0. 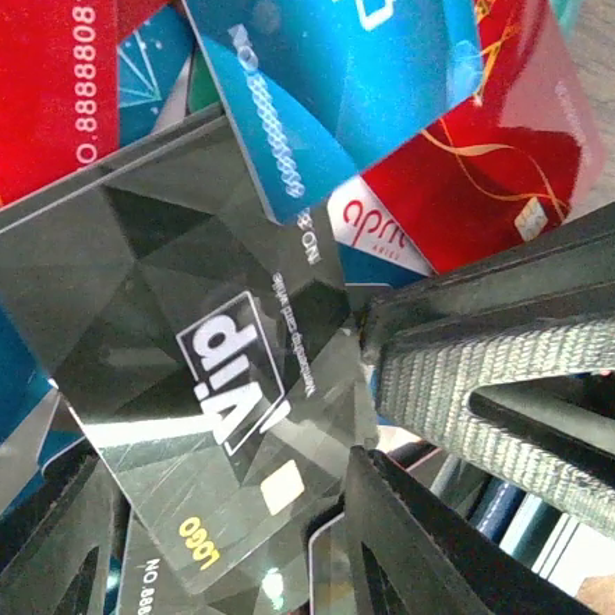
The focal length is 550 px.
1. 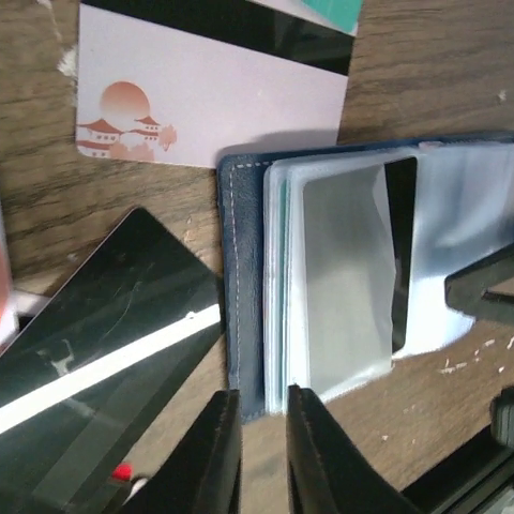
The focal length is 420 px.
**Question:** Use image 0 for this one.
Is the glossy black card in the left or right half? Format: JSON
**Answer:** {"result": "left"}

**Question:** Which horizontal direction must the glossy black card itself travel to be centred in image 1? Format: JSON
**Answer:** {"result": "right"}

